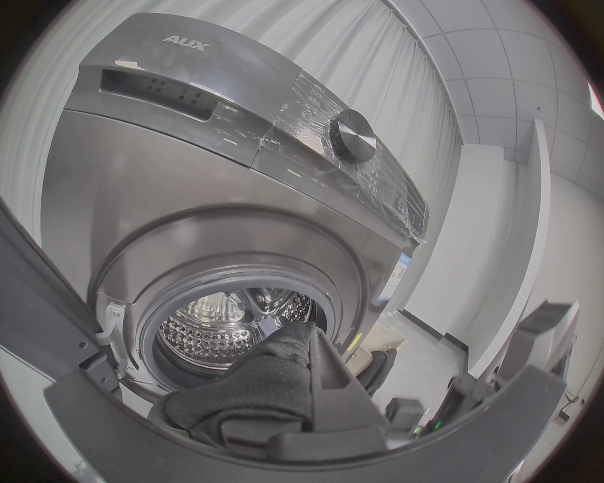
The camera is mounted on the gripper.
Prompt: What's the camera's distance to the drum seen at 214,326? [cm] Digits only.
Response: 45.3

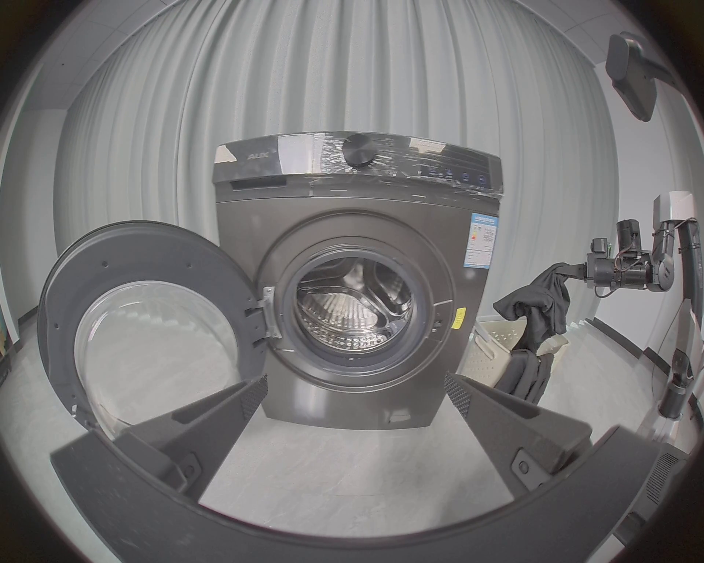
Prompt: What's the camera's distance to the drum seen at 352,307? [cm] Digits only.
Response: 72.8

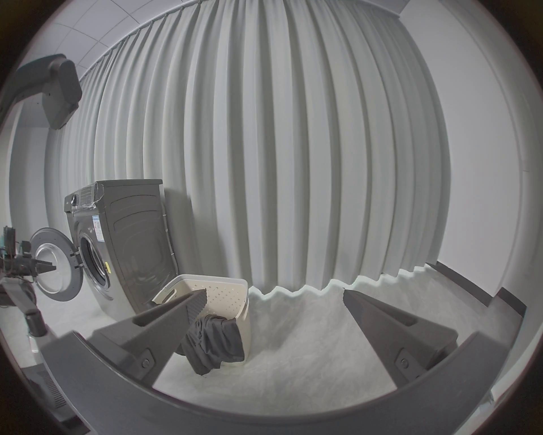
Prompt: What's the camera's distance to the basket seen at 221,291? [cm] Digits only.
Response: 65.1

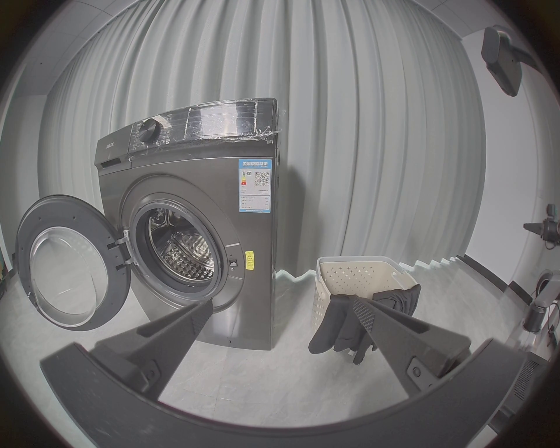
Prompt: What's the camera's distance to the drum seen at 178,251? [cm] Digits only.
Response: 65.3

